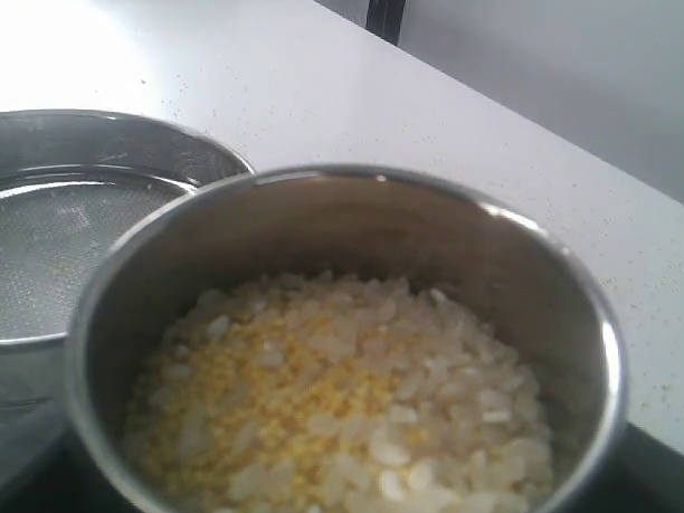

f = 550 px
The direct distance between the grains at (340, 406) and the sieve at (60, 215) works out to 31 centimetres.
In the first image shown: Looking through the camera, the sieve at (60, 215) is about 34 centimetres away.
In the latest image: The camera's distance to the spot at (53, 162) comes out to 35 centimetres.
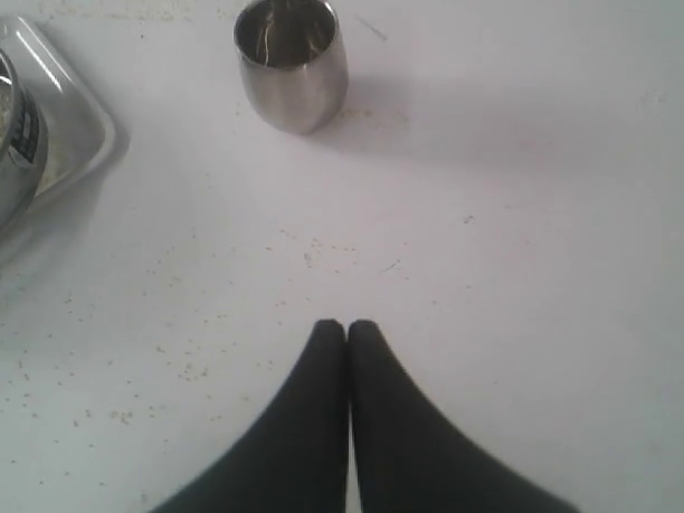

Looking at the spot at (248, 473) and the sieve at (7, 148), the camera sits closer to the spot at (248, 473).
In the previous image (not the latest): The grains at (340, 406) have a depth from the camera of 9 centimetres.
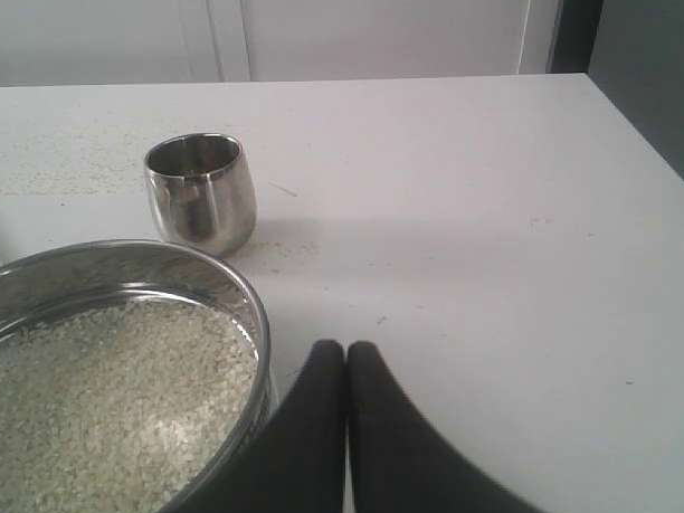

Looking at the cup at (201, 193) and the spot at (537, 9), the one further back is the spot at (537, 9).
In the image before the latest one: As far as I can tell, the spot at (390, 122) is 40 centimetres from the camera.
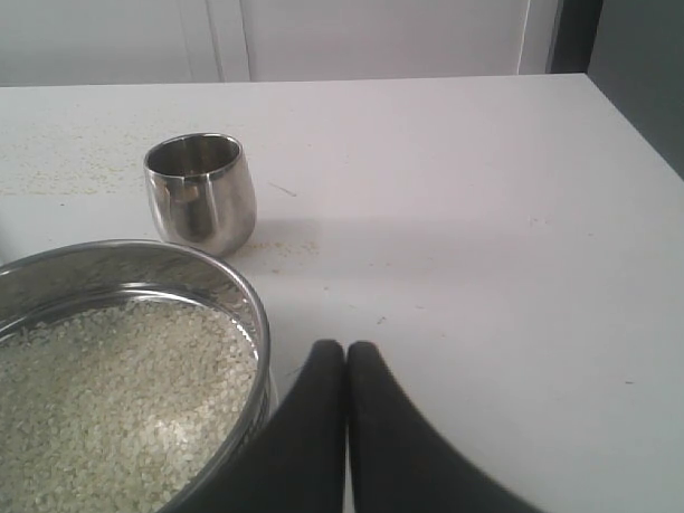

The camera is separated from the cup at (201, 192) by 36 centimetres.
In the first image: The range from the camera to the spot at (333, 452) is 8 centimetres.
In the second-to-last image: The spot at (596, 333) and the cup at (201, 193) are 26 centimetres apart.
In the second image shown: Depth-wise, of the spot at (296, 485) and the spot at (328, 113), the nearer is the spot at (296, 485).
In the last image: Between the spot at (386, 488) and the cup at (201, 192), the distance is 31 centimetres.
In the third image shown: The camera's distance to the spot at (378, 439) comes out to 8 centimetres.
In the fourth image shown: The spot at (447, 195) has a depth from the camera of 46 centimetres.
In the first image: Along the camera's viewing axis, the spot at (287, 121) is 52 centimetres out.
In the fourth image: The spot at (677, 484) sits 26 centimetres from the camera.
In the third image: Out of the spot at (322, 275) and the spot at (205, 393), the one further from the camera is the spot at (322, 275).
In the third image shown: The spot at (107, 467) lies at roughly 28 centimetres from the camera.
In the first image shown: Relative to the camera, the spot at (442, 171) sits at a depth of 47 centimetres.
